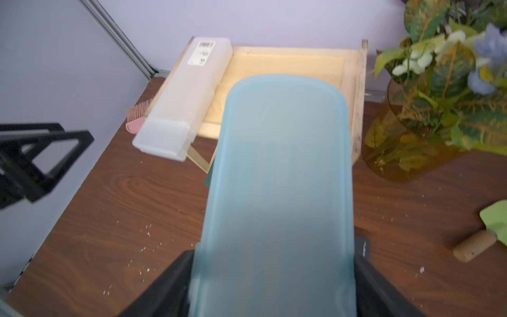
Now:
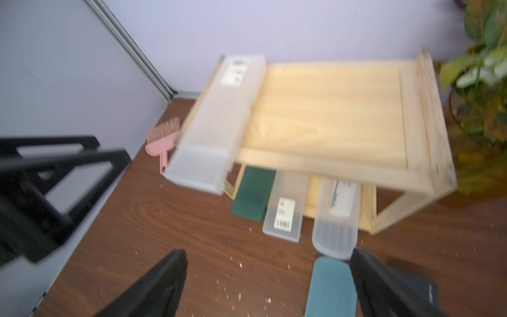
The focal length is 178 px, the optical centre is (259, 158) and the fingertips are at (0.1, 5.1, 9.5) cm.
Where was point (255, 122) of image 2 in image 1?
[218, 101]
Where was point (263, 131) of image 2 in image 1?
[224, 108]
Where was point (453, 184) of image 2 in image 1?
[358, 151]
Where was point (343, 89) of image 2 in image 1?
[296, 72]
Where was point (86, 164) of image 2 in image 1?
[60, 140]
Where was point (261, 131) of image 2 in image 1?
[222, 109]
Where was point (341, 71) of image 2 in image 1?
[296, 56]
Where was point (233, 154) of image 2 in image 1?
[195, 127]
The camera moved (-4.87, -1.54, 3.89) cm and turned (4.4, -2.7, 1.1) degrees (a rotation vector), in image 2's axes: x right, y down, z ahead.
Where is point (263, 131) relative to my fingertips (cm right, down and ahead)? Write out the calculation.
Match in image 1: (224, 108)
Lens distortion: small
With the camera's turn undone = (224, 108) rotated by (-4.4, 2.7, -1.1) degrees = (232, 123)
Shift in x = 232 − 263 = -31 px
Pixels from centre = 232 − 259 = -27 px
Depth = (focal length × move right − pixels from centre × move ahead) ÷ shift = (178 × (-4.87) − (-27) × 3.89) ÷ (-31) = (-866.86 − (-105.03)) ÷ (-31) = -761.83 ÷ (-31) = 24.6 cm
Right of the camera ≈ 0.6 cm
Down from the camera ≈ -3.5 cm
Offset = (right, down, depth) − fingertips = (0.6, -3.5, 24.6) − (0.1, 5.1, 9.5) = (0.5, -8.6, 15.1) cm
Would the fingertips close on that exact spot? no
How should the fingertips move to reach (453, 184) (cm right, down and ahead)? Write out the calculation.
Match in image 1: (358, 151)
Lens distortion: small
With the camera's turn undone = (358, 151) rotated by (-4.4, 2.7, -1.1) degrees = (369, 163)
Shift in x = 369 − 453 = -84 px
Pixels from centre = 369 − 259 = 110 px
Depth = (focal length × move right − pixels from centre × move ahead) ÷ shift = (178 × (-4.87) − 110 × 3.89) ÷ (-84) = (-866.86 − 427.9) ÷ (-84) = -1294.76 ÷ (-84) = 15.4 cm
Right of the camera ≈ 16.9 cm
Down from the camera ≈ 2.1 cm
Offset = (right, down, depth) − fingertips = (16.9, 2.1, 15.4) − (0.1, 5.1, 9.5) = (16.8, -3.0, 5.9) cm
Would the fingertips close on that exact spot? no
